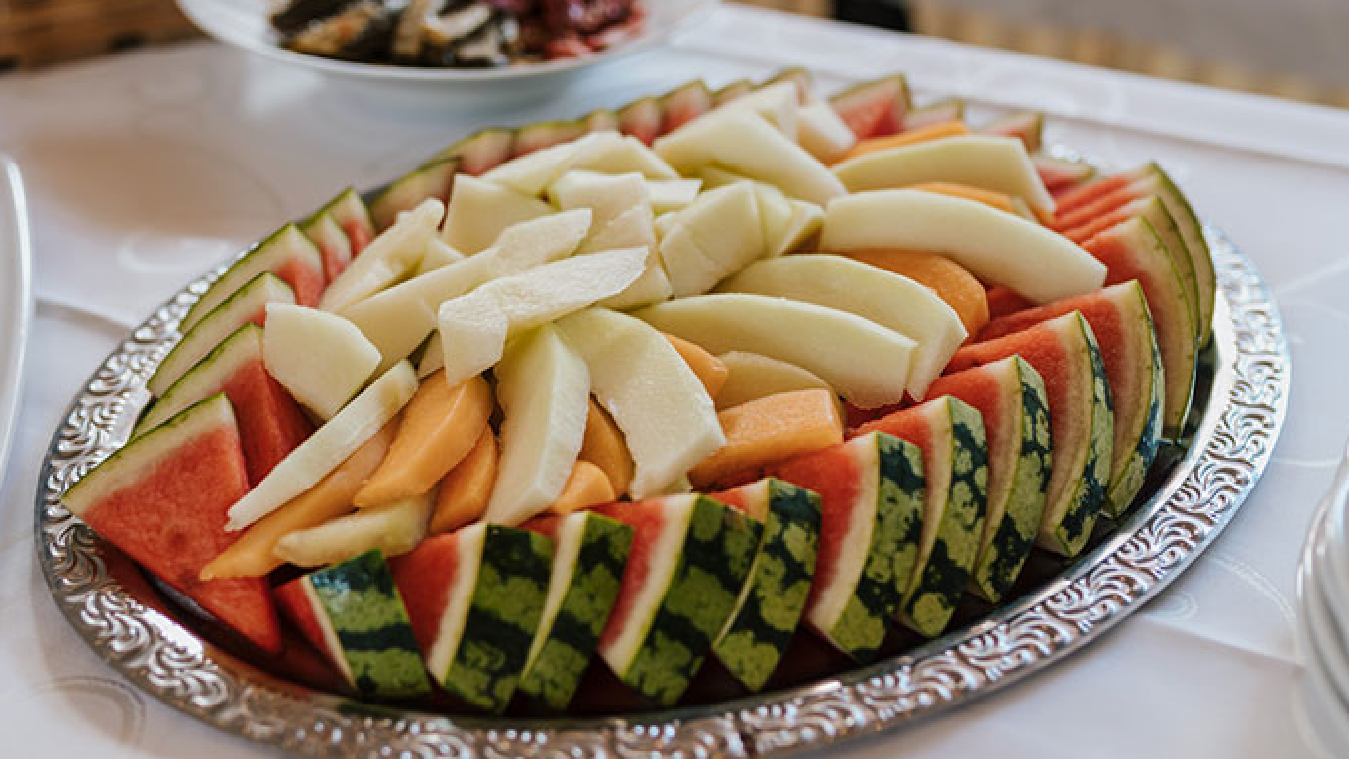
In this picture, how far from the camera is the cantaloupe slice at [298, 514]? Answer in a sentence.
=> Looking through the camera, the cantaloupe slice at [298, 514] is about 846 mm away.
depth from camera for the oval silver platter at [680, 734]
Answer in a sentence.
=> Looking through the camera, the oval silver platter at [680, 734] is about 780 mm away.
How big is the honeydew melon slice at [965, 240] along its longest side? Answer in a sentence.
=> At its longest, the honeydew melon slice at [965, 240] measures roughly 126 mm.
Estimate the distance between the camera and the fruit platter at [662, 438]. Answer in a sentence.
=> In camera coordinates, the fruit platter at [662, 438] has a depth of 846 mm.
